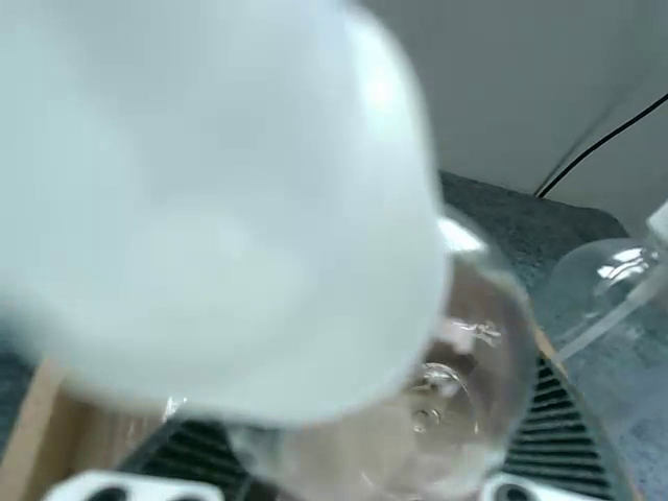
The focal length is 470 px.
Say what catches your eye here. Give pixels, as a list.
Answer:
- clear bottle (471, 343)

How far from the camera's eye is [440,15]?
24.1 cm

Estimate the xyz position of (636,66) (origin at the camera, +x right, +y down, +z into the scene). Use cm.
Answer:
(18.1, -11.6, 29.4)

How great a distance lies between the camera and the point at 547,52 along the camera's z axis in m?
0.268

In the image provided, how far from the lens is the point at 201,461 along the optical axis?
8.2 centimetres

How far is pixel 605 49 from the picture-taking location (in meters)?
0.287

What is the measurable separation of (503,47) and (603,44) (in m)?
0.079

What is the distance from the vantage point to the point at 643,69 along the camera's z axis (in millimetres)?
297

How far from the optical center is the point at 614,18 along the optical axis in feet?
0.951

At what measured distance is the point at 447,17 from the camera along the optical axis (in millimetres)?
242

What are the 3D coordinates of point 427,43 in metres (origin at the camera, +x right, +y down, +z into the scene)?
(0.041, -0.106, 0.242)

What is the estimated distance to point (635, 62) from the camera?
0.295 m
